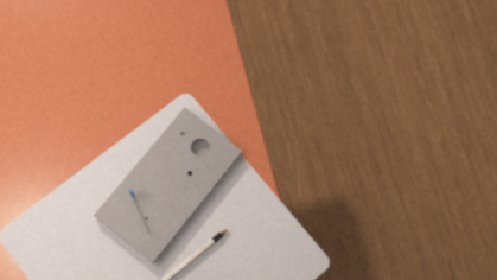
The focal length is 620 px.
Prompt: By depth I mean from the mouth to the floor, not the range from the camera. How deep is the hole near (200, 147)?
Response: 11 mm

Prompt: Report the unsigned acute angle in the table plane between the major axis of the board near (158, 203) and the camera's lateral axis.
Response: 53°

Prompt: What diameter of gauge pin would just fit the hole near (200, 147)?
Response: 29 mm

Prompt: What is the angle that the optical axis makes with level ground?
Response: 73°

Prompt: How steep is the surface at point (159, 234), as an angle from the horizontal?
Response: 0°

